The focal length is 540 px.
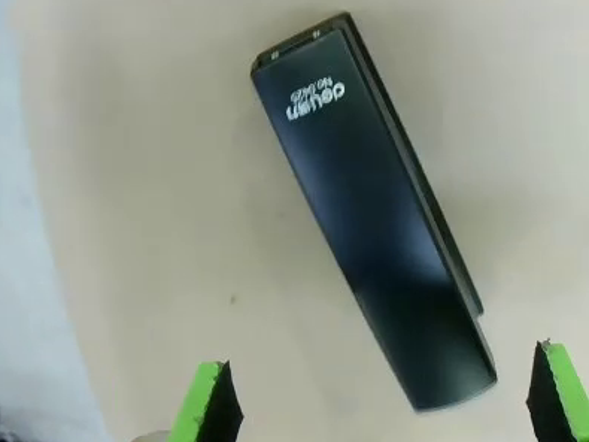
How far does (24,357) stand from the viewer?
145.7cm

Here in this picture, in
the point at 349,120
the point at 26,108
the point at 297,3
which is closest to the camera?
the point at 349,120

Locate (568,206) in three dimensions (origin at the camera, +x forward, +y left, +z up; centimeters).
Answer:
(17.9, -9.9, 0.5)

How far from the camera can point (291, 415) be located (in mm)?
234

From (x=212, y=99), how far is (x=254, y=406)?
137mm

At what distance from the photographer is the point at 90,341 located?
230mm

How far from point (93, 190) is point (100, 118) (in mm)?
29

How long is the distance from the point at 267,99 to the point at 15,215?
1.324 metres

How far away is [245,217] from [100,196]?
57 millimetres

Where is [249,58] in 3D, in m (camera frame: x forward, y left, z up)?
(0.171, 0.015, 0.053)

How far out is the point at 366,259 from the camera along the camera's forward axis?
14.2cm

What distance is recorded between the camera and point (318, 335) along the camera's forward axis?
0.213 meters

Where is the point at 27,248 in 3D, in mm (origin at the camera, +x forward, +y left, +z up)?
(1294, 697, -75)

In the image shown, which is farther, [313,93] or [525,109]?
[525,109]

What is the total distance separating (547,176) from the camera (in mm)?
175

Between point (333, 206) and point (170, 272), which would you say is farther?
point (170, 272)

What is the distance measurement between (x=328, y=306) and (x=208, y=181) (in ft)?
0.218

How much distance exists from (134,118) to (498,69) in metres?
0.126

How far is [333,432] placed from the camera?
236 millimetres

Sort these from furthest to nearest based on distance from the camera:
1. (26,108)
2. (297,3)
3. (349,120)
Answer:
(26,108) → (297,3) → (349,120)

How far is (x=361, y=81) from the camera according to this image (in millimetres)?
133

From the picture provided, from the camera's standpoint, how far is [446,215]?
0.610ft

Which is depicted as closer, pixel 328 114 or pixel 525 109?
pixel 328 114
